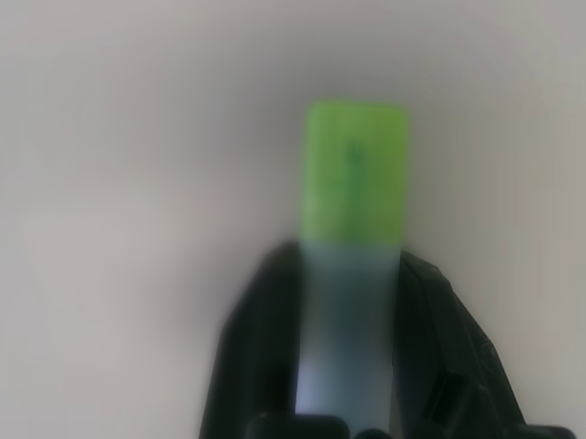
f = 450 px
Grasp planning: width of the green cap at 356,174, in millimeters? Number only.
25
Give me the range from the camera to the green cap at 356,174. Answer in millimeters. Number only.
107
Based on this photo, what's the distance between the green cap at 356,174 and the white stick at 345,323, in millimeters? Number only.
37
